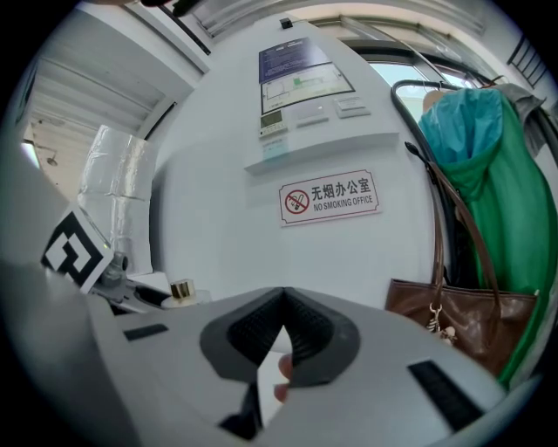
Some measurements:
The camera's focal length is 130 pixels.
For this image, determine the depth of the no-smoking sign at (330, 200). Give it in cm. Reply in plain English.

In this image, the depth of the no-smoking sign at (330, 200) is roughly 31.2 centimeters.

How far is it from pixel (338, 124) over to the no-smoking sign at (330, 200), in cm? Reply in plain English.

From pixel (338, 124) to the no-smoking sign at (330, 200) it is 19.6 centimeters.

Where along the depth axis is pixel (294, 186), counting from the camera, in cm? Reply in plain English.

The z-distance from the camera to pixel (294, 186) is 34.7 centimeters.

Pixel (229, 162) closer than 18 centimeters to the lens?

No.

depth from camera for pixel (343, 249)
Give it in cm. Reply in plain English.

Along the camera's viewing axis, pixel (343, 249) is 29.0 centimeters out.

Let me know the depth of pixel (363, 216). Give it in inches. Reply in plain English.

Measured from the camera, pixel (363, 216) is 11.1 inches away.

